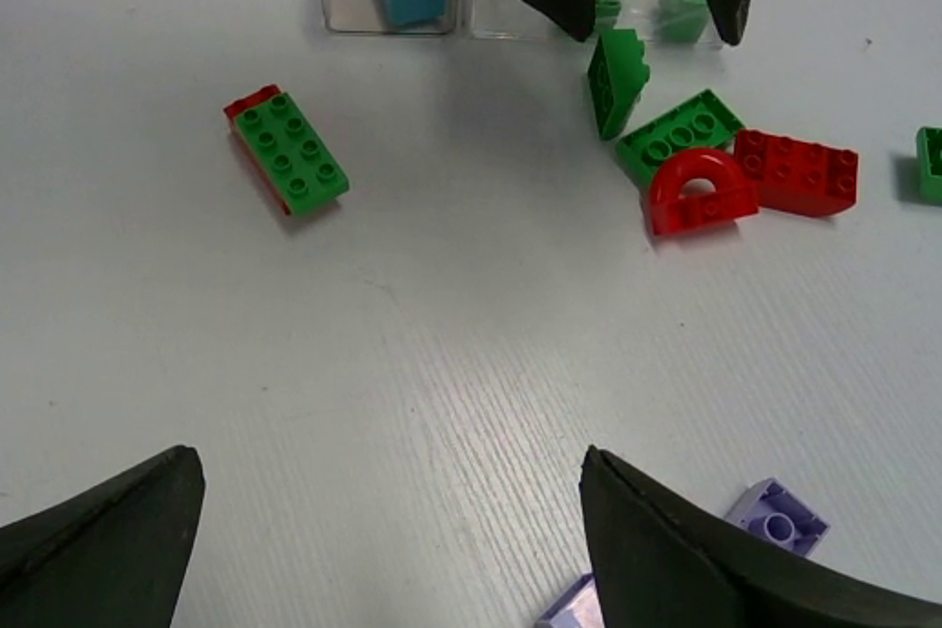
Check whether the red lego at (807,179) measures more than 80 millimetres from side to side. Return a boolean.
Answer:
false
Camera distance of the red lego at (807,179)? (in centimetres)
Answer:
35.9 centimetres
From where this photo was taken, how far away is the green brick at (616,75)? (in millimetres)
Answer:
370 millimetres
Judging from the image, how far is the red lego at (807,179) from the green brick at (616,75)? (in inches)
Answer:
4.4 inches
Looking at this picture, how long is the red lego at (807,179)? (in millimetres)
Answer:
58 millimetres
